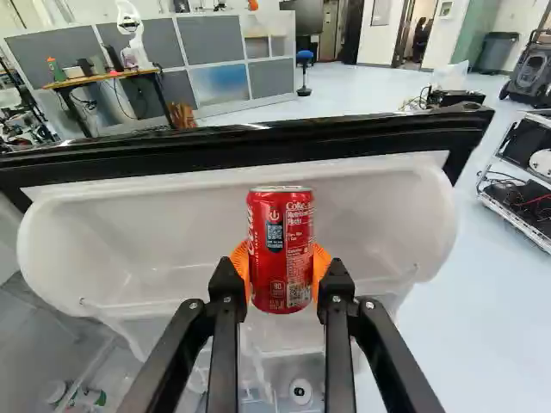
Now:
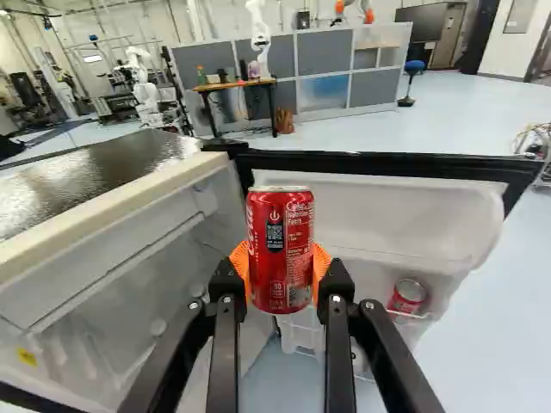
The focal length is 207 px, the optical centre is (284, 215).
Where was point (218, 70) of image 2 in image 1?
[78, 60]
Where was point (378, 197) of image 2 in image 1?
hidden
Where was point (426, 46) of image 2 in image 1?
[312, 40]
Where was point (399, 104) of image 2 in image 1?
[298, 94]
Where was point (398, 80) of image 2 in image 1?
[293, 70]
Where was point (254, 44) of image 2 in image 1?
[120, 26]
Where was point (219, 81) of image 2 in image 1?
[83, 74]
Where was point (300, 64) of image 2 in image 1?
[188, 52]
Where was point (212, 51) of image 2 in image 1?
[66, 38]
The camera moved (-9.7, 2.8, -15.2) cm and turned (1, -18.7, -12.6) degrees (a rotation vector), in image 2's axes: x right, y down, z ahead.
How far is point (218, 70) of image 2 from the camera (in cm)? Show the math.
Match in image 1: (78, 60)
Lens distortion: too large to triangulate
Depth by eye: about 281.8 cm
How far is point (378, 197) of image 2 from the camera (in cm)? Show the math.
Match in image 1: hidden, so can't triangulate
Depth by eye: about 35.1 cm
